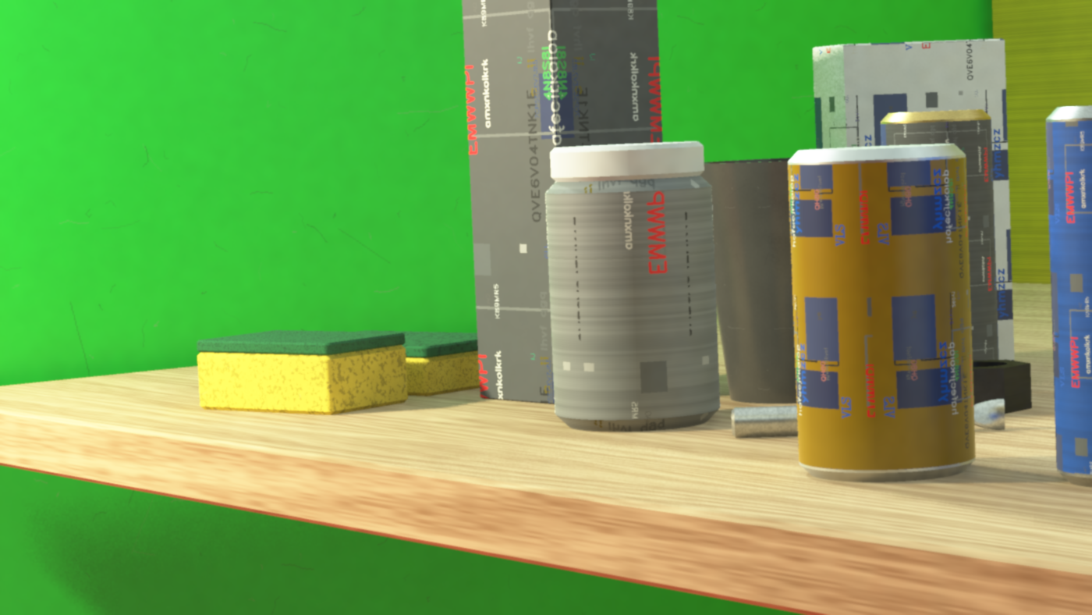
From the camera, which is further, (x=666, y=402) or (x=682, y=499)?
(x=666, y=402)

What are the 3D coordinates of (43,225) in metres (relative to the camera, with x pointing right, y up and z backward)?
(-0.296, 0.048, -1.536)

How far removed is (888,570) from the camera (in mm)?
831

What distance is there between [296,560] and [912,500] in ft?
2.609

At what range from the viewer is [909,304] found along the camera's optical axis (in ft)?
3.112

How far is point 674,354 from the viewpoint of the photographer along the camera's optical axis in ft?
3.743

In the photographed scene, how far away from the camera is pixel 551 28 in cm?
125.1

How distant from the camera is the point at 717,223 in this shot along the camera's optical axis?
1233 mm

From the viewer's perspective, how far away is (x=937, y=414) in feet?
3.132

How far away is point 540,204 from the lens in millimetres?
1266

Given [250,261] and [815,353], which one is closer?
[815,353]

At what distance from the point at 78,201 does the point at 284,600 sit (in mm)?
287

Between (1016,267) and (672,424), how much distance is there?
896 mm

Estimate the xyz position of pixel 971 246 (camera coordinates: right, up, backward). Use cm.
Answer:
(20.3, 2.9, -124.5)

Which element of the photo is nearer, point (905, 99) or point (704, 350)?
point (704, 350)

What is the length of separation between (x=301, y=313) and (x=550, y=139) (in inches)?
16.71

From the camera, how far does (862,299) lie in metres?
0.950
